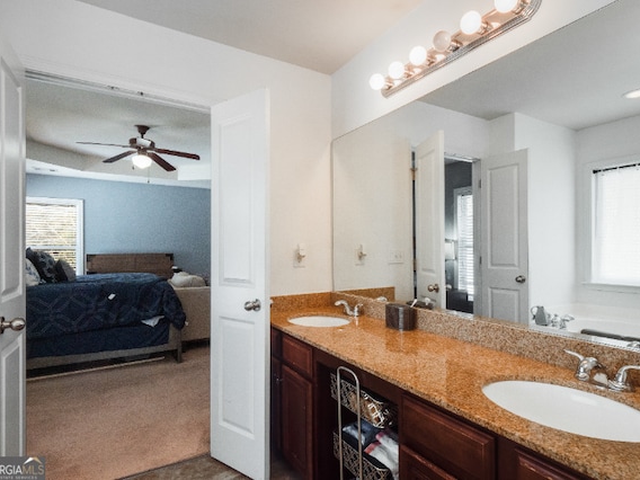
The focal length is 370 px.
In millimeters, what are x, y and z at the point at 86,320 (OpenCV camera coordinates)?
(-2215, 765, 3636)

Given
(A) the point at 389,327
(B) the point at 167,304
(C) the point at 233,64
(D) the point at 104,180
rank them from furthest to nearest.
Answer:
(D) the point at 104,180 > (B) the point at 167,304 > (C) the point at 233,64 > (A) the point at 389,327

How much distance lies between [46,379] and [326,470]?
306cm

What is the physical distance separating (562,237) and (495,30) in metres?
0.89

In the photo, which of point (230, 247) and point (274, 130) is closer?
point (230, 247)

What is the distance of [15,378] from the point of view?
5.09ft

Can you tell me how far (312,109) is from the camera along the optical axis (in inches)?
105

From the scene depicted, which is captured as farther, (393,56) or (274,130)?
(274,130)

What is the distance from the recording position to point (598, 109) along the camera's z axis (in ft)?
4.00

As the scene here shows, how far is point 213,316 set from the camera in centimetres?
219

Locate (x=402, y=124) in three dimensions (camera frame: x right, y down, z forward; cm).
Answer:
(47, -65, 209)

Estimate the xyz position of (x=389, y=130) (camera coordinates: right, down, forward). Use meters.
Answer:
(0.42, -0.66, 2.21)

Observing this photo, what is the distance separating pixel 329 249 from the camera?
2726 mm

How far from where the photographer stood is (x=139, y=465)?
2.10 metres

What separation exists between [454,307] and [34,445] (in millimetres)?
2612

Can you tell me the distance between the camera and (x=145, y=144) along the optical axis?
4344mm

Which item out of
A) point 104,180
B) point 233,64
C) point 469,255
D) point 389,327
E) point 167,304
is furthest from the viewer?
point 104,180

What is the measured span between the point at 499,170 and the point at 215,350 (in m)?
1.76

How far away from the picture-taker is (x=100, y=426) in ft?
8.44

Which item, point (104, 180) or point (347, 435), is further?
point (104, 180)

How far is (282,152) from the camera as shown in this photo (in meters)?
2.54

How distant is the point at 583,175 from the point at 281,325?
156 centimetres

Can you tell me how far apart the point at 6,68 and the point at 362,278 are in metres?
2.01
